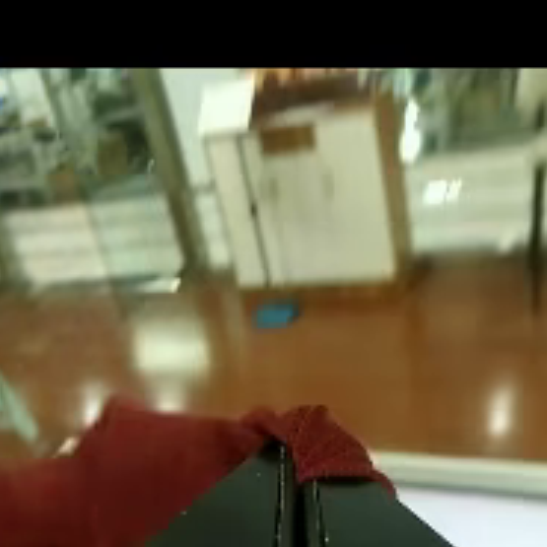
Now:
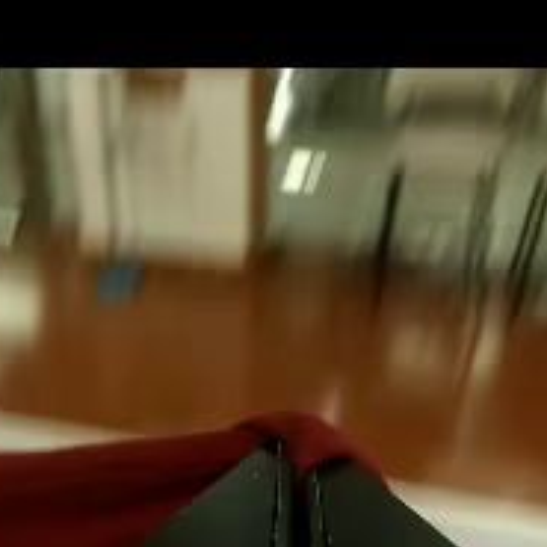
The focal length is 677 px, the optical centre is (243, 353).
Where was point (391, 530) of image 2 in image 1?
on the gripper
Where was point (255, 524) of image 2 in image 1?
on the gripper
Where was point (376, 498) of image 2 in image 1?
on the gripper
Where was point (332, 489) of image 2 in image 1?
on the gripper
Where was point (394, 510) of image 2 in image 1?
on the gripper
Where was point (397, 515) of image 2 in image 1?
on the gripper
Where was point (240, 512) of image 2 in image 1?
on the gripper
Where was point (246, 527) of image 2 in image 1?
on the gripper
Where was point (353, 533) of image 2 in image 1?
on the gripper
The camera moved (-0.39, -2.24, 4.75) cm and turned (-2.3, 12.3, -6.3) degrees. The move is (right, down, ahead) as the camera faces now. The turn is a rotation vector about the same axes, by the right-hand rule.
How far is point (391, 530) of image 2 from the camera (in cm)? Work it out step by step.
Same point in image 1: it moves with the camera, so can't triangulate
Estimated depth: about 11.1 cm
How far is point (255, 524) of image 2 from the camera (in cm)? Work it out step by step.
Same point in image 1: it moves with the camera, so can't triangulate
Estimated depth: about 11.5 cm
